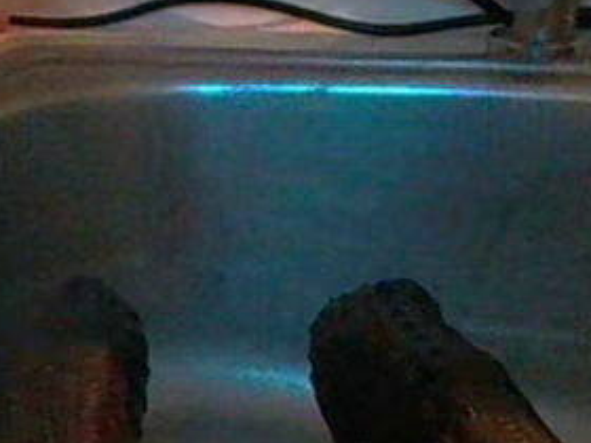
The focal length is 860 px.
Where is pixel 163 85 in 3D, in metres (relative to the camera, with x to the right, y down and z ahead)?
(-0.063, -0.064, 0.401)

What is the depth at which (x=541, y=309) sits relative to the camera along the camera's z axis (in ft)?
1.325

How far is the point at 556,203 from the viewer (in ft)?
1.268

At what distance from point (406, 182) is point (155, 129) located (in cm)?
11.8

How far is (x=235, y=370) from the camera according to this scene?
43.3 centimetres

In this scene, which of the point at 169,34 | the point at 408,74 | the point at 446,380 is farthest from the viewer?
the point at 169,34

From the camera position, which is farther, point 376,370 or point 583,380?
point 583,380

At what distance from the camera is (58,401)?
6.8 centimetres

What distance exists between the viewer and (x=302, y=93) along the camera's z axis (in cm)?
39.5

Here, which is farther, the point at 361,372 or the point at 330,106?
the point at 330,106

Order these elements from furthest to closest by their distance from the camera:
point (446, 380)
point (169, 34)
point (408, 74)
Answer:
1. point (169, 34)
2. point (408, 74)
3. point (446, 380)

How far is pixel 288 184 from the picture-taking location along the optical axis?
0.406 m

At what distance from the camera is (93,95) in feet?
1.294

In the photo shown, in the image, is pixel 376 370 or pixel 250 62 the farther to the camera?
pixel 250 62

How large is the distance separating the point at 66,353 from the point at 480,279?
13.60 inches

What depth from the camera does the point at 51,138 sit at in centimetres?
38.4

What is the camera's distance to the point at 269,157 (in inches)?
15.89

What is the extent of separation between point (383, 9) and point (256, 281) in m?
0.154

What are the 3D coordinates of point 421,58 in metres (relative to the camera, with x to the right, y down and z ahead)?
(0.055, -0.073, 0.401)

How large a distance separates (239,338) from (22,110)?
6.16 inches

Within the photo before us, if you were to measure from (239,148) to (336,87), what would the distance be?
0.052 metres

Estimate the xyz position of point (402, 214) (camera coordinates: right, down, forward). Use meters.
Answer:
(0.047, -0.003, 0.402)

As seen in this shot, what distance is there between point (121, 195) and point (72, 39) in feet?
0.341
